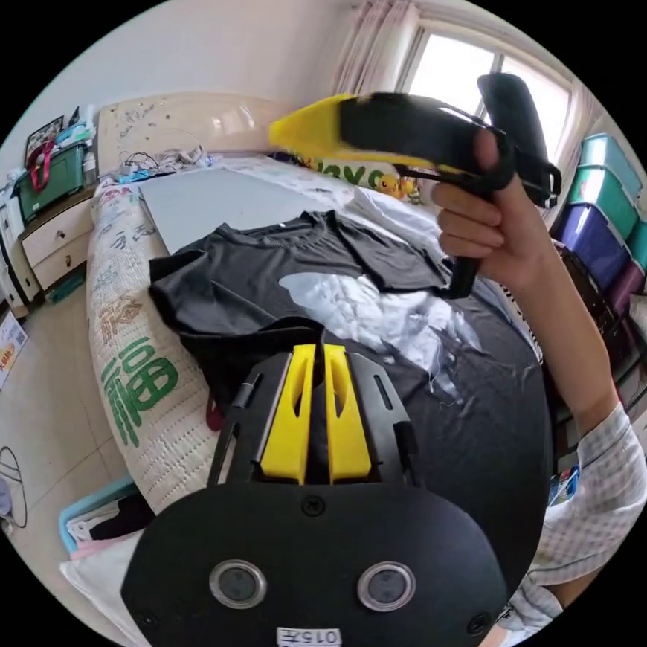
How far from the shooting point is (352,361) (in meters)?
0.104

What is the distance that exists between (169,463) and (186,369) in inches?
3.73

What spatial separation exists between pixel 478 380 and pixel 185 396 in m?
0.372

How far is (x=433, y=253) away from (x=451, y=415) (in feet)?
1.697

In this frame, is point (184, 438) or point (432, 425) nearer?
point (184, 438)

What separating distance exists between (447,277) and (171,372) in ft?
1.881

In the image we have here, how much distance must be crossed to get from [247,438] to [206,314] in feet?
0.690

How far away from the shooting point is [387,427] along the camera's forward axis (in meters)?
0.070

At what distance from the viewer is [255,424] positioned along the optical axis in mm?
70

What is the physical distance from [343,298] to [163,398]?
0.254 meters

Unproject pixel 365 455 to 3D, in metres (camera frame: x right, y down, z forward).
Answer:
(0.015, 0.044, 0.061)

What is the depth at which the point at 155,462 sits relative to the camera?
119 mm

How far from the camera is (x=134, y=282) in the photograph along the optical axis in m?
0.255

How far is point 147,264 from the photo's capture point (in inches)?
11.48

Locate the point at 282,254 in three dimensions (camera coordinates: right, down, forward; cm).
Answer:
(-6.9, -11.7, 34.0)

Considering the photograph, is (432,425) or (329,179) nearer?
(432,425)

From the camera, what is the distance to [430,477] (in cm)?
15.0

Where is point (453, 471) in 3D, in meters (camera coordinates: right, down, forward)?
(0.137, 0.148, 0.156)

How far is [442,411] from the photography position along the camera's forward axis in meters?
0.203

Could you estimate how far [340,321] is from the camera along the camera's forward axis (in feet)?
0.868

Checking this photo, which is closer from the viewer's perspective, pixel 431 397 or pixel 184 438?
pixel 184 438

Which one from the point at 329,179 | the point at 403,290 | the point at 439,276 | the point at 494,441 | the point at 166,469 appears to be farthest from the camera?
the point at 329,179

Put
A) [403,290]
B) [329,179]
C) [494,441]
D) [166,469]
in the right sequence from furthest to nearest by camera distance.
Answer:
[329,179]
[403,290]
[494,441]
[166,469]
